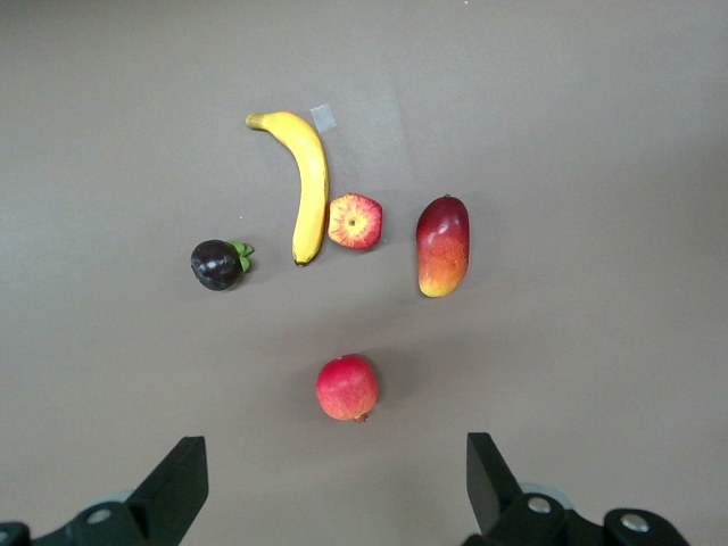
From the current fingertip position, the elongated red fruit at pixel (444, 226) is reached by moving 3.9 inches right, 3.6 inches up and 13.9 inches forward.
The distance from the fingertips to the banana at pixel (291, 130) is 17.0 inches.
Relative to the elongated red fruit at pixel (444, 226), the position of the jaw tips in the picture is lower.
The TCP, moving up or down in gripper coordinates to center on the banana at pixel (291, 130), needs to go 8.0 inches up.
